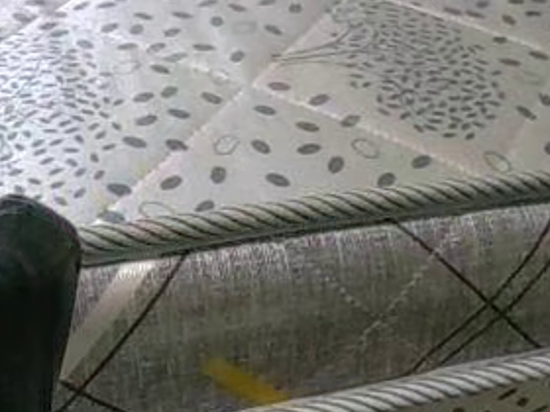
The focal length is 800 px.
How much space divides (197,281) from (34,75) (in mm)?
115

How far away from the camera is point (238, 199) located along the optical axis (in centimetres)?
26.5

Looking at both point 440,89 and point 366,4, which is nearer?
point 440,89

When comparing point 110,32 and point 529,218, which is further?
point 110,32

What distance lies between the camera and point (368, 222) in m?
0.268

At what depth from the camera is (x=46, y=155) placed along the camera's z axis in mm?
271

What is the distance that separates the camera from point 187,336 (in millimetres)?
251

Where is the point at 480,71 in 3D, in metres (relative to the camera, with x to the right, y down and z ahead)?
(0.086, -0.056, 0.335)

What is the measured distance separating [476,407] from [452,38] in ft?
0.520

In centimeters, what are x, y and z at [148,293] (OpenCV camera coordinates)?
(-3.8, 2.7, 24.5)

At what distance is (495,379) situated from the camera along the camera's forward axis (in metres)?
0.295

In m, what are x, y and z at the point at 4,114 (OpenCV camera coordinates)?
(-0.096, -0.032, 0.285)

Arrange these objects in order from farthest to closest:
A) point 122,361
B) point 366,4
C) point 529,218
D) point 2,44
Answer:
point 366,4 → point 2,44 → point 529,218 → point 122,361

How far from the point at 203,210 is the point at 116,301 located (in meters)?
0.041

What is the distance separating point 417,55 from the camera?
0.338 meters

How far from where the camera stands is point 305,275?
260 mm

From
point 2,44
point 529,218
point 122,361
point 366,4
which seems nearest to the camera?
point 122,361

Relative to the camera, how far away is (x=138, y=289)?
0.801 ft

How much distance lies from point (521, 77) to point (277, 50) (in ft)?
0.338

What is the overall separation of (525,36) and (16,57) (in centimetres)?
22.0

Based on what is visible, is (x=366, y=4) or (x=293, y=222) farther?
(x=366, y=4)

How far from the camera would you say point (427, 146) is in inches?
11.56
